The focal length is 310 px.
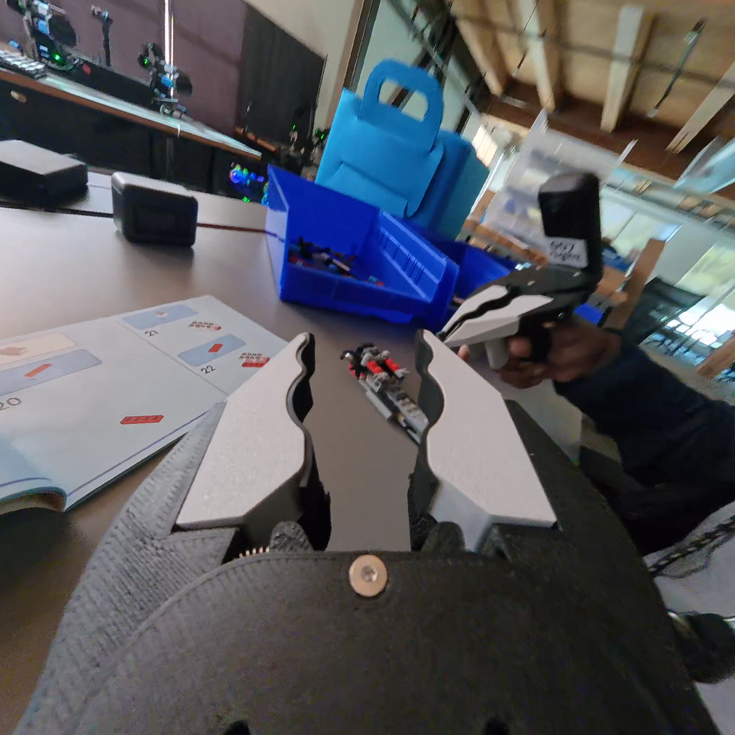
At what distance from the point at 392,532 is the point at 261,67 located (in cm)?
481.1

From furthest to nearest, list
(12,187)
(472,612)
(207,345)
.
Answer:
(12,187) → (207,345) → (472,612)

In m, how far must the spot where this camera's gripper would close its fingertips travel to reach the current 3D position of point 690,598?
0.309

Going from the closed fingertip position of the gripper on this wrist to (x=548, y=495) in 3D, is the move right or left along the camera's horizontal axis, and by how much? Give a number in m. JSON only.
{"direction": "right", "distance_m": 0.039}

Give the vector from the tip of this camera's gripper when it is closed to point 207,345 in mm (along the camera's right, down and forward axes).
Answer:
(-134, -2, 105)

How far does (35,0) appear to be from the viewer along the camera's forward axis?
56.41 inches

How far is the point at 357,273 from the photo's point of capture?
0.564 meters

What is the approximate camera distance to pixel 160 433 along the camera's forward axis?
0.181 meters

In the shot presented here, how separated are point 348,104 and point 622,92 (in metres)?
6.476

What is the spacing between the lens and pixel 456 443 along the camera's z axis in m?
0.079

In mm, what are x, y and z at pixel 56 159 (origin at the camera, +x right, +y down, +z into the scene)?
(-384, -257, 381)

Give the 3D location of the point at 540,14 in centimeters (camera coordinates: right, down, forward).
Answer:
(218.5, -446.4, 389.8)

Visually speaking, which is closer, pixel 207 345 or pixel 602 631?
pixel 602 631

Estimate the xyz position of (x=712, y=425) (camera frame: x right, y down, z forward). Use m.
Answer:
(0.335, 0.057, 0.300)

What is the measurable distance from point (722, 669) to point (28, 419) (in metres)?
0.413

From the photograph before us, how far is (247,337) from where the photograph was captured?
0.942 feet

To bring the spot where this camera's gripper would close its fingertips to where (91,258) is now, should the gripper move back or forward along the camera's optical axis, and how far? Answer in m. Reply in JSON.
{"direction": "forward", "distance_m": 0.140}

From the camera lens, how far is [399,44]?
465.0 cm

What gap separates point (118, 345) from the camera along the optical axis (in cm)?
22.2

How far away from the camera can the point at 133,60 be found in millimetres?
2637

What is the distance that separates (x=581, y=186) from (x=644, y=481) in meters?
0.321

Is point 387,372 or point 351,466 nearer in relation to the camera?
point 351,466

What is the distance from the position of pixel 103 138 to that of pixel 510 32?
223.65 inches

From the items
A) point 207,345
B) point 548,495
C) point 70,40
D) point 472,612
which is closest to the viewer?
point 472,612

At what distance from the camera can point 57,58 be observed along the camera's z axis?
1560 millimetres

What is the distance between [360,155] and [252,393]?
0.721 meters
